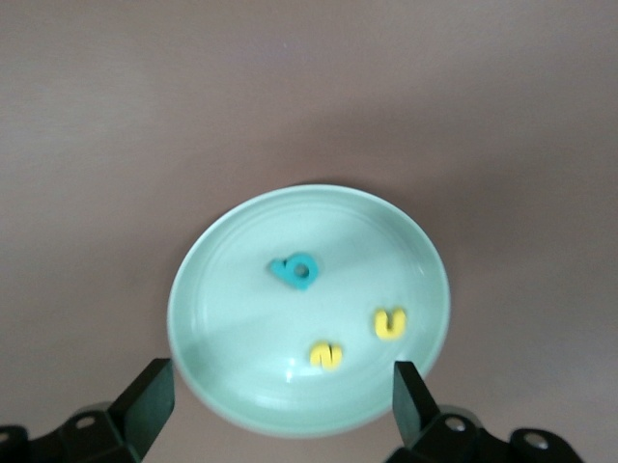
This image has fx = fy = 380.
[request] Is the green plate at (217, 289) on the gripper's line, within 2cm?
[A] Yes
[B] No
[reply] B
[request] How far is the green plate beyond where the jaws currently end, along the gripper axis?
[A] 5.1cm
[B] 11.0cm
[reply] B
